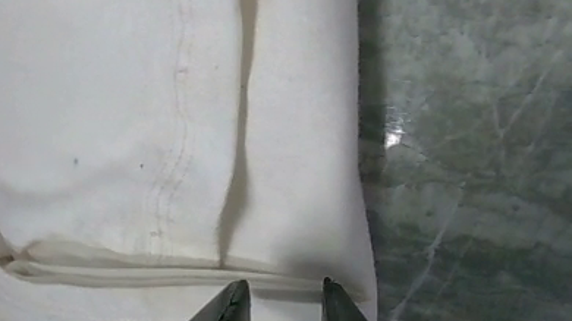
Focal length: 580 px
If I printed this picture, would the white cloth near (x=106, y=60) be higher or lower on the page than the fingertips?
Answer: Higher
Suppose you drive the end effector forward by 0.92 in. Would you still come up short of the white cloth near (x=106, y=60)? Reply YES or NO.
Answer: YES
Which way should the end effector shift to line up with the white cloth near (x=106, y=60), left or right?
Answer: Left
